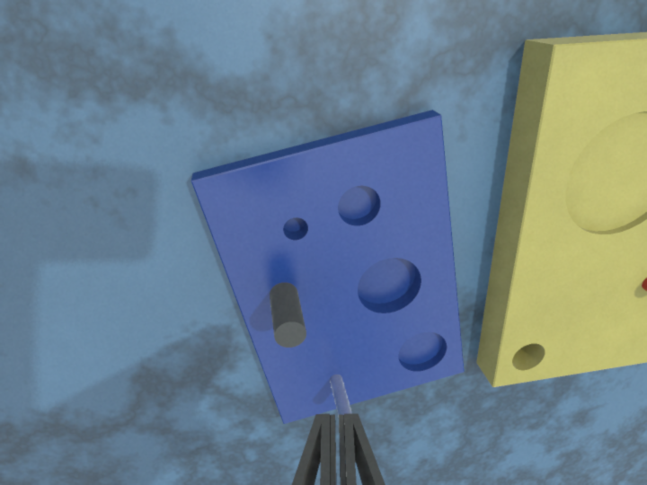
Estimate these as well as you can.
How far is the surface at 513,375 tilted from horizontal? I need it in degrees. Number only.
0

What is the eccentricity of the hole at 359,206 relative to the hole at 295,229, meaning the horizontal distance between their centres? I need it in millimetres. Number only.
24

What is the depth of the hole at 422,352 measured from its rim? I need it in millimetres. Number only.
5

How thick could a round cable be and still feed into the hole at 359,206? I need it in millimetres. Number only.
16

